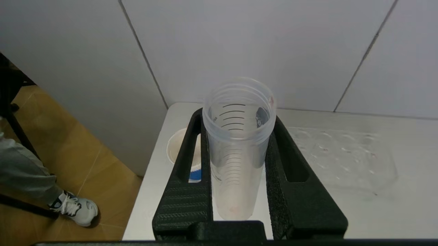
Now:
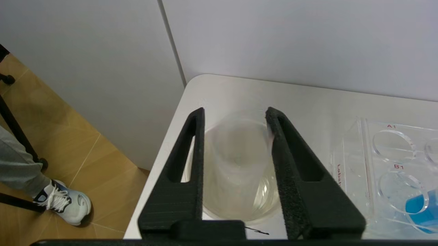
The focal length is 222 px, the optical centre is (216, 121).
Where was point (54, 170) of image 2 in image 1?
[62, 183]
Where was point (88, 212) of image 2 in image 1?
[96, 214]
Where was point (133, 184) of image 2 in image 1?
[133, 188]
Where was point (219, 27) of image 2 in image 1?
[181, 78]
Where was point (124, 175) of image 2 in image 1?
[124, 181]
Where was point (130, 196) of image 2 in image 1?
[131, 199]
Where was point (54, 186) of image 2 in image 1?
[66, 195]
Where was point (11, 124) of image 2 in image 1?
[26, 145]
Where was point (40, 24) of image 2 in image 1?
[73, 77]
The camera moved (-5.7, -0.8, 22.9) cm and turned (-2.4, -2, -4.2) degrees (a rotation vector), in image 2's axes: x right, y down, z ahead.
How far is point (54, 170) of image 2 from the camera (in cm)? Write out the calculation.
Same point in image 1: (62, 183)
Lens distortion: small
Without the rotation = (62, 183) rotated by (2.4, 2, 4.2) degrees = (71, 161)
Parallax in x = 71 − 54 = 17 px
Pixels from centre = 71 − 216 = -145 px
Depth = (focal length × move right − pixels from centre × move ahead) ÷ parallax = (222 × (-5.7) − (-145) × 22.9) ÷ 17 = (-1265.4 − (-3320.5)) ÷ 17 = 2055.1 ÷ 17 = 120.9 cm
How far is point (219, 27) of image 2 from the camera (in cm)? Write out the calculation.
Same point in image 1: (181, 78)
Lens distortion: small
Without the rotation = (181, 78) rotated by (2.4, 2, 4.2) degrees = (192, 66)
Parallax in y = 66 − 27 = 39 px
Pixels from centre = 66 − 121 = -55 px
Depth = (focal length × move down − pixels from centre × move ahead) ÷ parallax = (222 × (-0.8) − (-55) × 22.9) ÷ 39 = (-177.6 − (-1259.5)) ÷ 39 = 1081.9 ÷ 39 = 27.7 cm
